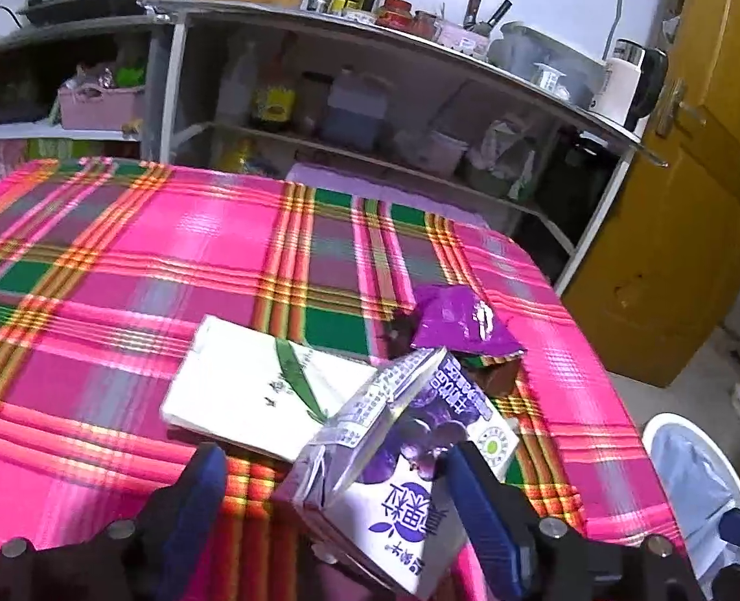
Which is nearer in depth, the point at (190, 297) or the point at (598, 258)?

point at (190, 297)

Next, the distance between the flat white packet at (260, 389) and the point at (302, 465). [cm] Roughly is fine. Digits only.

4

How far from the camera would you say the checked tablecloth at (40, 344) is? [cm] Roughly is fine. Digits only.

15

Give me the range from the camera to the carton at (398, 475). [cm] Roughly is fine. Digits only.

11

depth check: the purple wrapper at (457, 320) vs the flat white packet at (260, 389), which is farther

purple wrapper

What's the camera's distance to the point at (197, 394)? [cm] Roughly is fine. Digits only.

13

The point at (438, 174) is how far from the camera? [cm] Roughly is fine. Digits only.

107

Which of these two is further from the camera: the point at (615, 294), the point at (302, 465)?

point at (615, 294)

